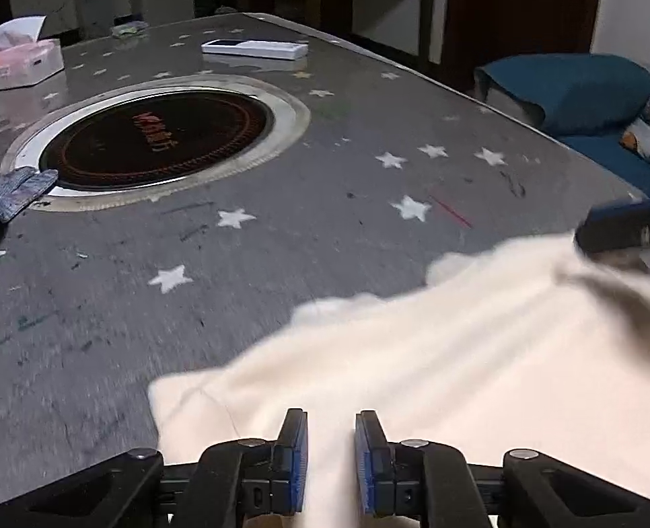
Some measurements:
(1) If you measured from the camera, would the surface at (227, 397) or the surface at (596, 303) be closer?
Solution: The surface at (227, 397).
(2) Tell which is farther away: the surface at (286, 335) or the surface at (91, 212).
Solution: The surface at (91, 212).
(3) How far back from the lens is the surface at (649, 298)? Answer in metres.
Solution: 0.233 m.
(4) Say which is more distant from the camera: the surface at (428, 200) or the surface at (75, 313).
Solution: The surface at (428, 200).
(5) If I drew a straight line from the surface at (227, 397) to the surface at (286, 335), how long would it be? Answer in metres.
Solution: 0.039 m.
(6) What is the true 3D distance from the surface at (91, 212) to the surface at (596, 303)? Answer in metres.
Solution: 0.334 m.
